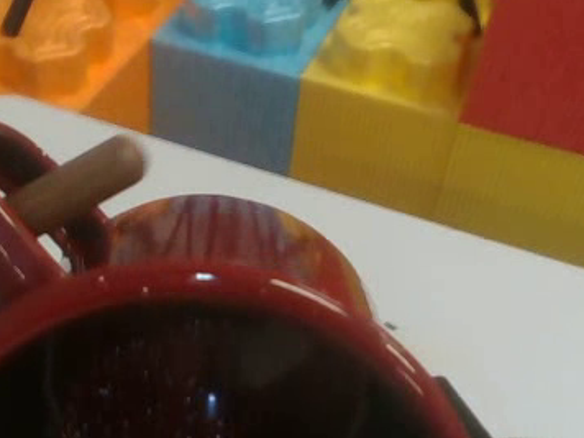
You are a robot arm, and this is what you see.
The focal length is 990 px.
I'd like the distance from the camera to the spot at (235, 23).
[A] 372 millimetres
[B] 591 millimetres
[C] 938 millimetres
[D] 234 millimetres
C
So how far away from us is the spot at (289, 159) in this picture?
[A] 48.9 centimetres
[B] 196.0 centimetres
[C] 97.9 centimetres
C
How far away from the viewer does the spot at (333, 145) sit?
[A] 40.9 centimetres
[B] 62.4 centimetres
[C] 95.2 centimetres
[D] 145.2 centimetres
C
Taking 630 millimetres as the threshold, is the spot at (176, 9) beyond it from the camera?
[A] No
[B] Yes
B
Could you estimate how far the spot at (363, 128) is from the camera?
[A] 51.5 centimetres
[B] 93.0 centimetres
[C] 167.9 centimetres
B
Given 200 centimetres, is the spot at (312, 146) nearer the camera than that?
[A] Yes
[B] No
A
